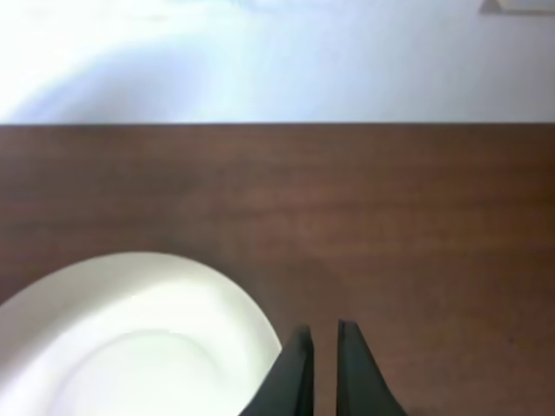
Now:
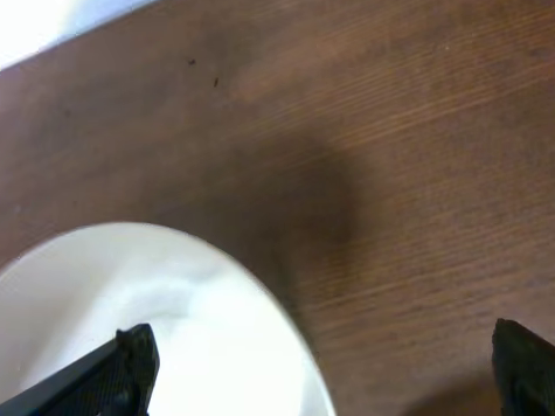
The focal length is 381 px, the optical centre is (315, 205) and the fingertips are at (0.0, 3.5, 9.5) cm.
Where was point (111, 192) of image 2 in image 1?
[133, 240]
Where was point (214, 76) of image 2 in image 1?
[235, 187]
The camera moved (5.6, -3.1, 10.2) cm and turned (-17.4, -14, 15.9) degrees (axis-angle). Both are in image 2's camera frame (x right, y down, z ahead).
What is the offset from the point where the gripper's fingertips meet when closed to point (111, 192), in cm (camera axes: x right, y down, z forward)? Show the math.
Same point in image 1: (133, 240)
Lens distortion: small
Corrected for the turn = (133, 240) rotated by (17.4, 14, -15.9) degrees = (236, 159)
Shift in x = 236 - 111 = 125 px
Pixels from centre = 236 - 315 = -79 px
Depth = (focal length * move right - pixels from centre * move ahead) / shift = (381 * 5.6 - (-79) * 10.2) / 125 = (2133.6 - (-805.8)) / 125 = 2939.4 / 125 = 23.5 cm
Right of the camera = (x - centre x) * depth / focal length = (111 - 315) * 23.5 / 381 = -12.6 cm
Down from the camera = (y - centre y) * depth / focal length = (192 - 205) * 23.5 / 381 = -0.8 cm
From the fingertips = (right, down, depth) - fingertips = (-12.6, -0.8, 23.5) - (0.0, 3.5, 9.5) = (-12.6, -4.3, 14.0) cm
Between the fingers? no
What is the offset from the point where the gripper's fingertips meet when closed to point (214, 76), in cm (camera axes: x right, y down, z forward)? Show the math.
Same point in image 1: (235, 187)
Lens distortion: small
Corrected for the turn = (235, 187) rotated by (17.4, 14, -15.9) degrees = (309, 79)
Shift in x = 309 - 214 = 95 px
Pixels from centre = 309 - 315 = -6 px
Depth = (focal length * move right - pixels from centre * move ahead) / shift = (381 * 5.6 - (-6) * 10.2) / 95 = (2133.6 - (-61.2)) / 95 = 2194.8 / 95 = 23.1 cm
Right of the camera = (x - centre x) * depth / focal length = (214 - 315) * 23.1 / 381 = -6.1 cm
Down from the camera = (y - centre y) * depth / focal length = (76 - 205) * 23.1 / 381 = -7.8 cm
From the fingertips = (right, down, depth) - fingertips = (-6.1, -7.8, 23.1) - (0.0, 3.5, 9.5) = (-6.1, -11.3, 13.6) cm
Between the fingers? no
